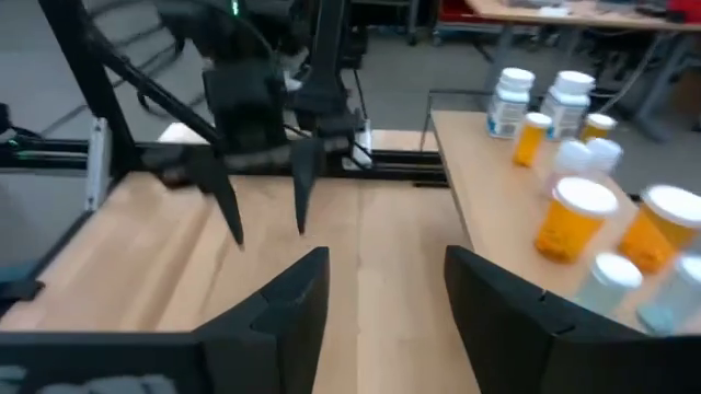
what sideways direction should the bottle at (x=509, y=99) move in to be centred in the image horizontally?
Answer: left
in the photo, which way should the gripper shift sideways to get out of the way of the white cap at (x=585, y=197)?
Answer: left
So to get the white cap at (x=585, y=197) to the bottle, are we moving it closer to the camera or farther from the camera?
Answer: farther
